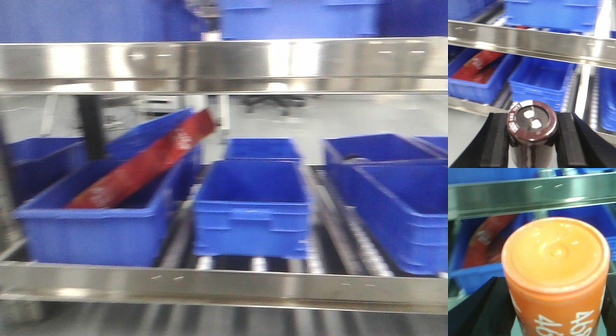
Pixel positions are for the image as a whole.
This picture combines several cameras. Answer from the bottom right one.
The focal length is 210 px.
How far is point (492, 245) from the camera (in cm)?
121.7
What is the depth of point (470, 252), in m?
1.098
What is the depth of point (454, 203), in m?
0.579
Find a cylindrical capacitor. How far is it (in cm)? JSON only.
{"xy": [556, 256], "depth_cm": 9.4}
